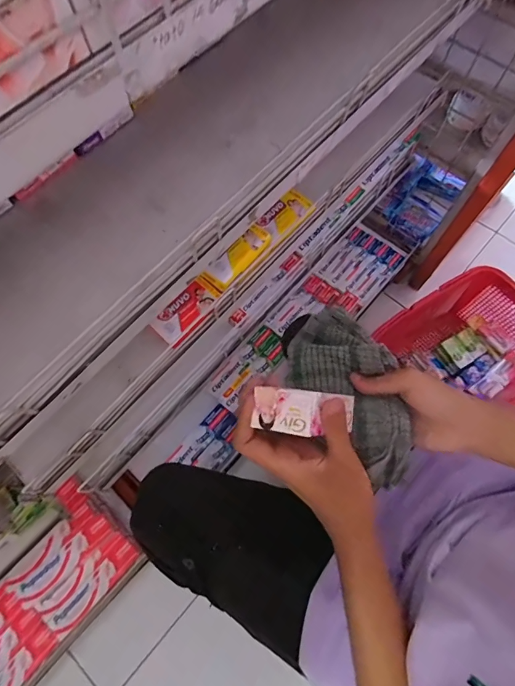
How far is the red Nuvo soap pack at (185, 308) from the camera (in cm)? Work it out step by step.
Edges: (161, 337), (212, 286)
Physical size ≈ 9.5 cm
Apparent size = sqrt((212 - 161)^2 + (337 - 286)^2) = 72 px
Focal length ≈ 380 px
Depth = focal length * physical size / apparent size = 380 * 9.5 / 72 = 50.1 cm
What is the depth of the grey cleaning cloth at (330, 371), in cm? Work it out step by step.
Edges: (292, 322), (408, 459)
Physical size ≈ 18.0 cm
Apparent size = sqrt((408 - 292)^2 + (459 - 322)^2) = 180 px
Depth = focal length * physical size / apparent size = 380 * 18.0 / 180 = 38.0 cm
